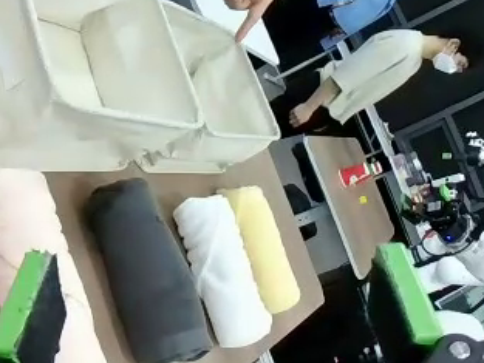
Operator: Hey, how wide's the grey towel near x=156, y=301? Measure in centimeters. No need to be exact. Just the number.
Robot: 9
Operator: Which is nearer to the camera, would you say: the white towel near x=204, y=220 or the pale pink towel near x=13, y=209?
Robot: pale pink towel
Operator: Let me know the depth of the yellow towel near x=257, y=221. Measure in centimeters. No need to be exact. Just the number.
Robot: 90
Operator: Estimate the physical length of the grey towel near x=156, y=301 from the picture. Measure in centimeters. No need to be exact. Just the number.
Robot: 20
